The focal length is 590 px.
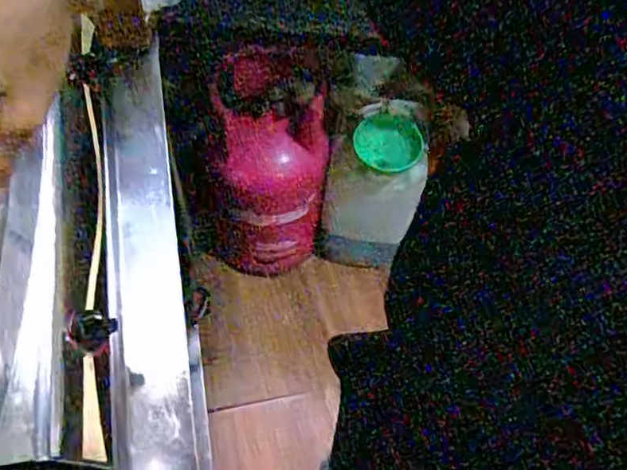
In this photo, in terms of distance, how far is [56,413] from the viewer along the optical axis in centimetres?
58.6

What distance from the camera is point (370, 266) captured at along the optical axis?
60.04 inches

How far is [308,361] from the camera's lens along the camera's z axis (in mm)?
1470

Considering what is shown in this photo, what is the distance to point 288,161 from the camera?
1.293m

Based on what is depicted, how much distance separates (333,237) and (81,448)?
0.975 meters

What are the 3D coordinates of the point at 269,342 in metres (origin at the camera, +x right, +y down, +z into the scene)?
(-0.108, 0.262, 1.440)

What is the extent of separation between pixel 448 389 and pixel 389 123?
921mm

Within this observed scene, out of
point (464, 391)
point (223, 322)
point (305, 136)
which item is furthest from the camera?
point (223, 322)

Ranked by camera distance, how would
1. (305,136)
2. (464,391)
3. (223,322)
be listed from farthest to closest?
(223,322) → (305,136) → (464,391)

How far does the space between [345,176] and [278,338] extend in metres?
0.426

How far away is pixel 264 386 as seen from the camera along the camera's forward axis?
4.719 ft

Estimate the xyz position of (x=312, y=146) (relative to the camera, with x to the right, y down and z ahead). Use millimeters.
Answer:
(-2, -194, 1302)

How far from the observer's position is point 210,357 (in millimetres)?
1386

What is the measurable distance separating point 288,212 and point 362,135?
9.73 inches

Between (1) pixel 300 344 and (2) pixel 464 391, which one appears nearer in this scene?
(2) pixel 464 391

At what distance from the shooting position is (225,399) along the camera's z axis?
140.6 centimetres

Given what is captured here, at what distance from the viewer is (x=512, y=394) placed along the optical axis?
482 mm

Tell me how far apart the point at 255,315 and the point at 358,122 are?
519 millimetres

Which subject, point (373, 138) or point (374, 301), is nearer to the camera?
point (373, 138)

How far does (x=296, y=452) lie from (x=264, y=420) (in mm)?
109

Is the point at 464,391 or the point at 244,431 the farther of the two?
the point at 244,431

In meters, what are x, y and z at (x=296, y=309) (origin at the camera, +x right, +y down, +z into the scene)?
(-0.042, 0.184, 1.454)

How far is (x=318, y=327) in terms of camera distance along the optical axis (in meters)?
1.480
